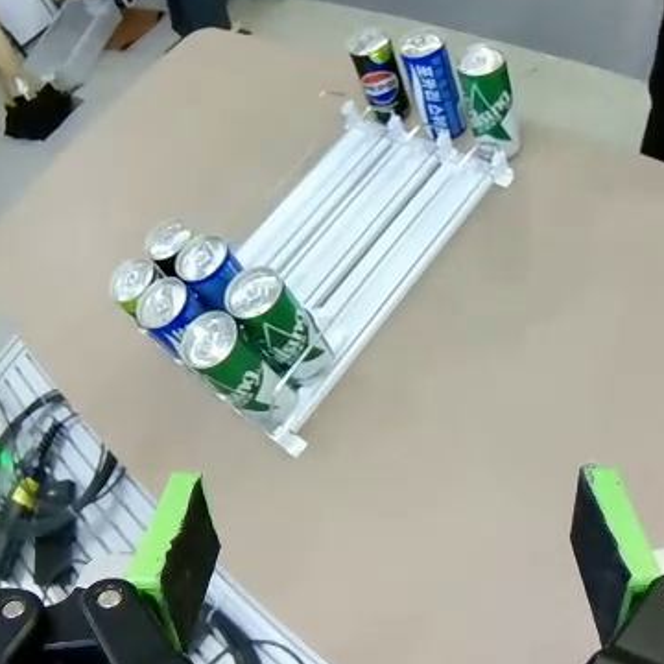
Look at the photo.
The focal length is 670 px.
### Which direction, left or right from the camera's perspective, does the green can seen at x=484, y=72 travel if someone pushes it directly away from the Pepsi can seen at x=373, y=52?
right

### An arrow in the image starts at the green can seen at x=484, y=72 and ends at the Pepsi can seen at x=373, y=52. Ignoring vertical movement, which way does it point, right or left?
left

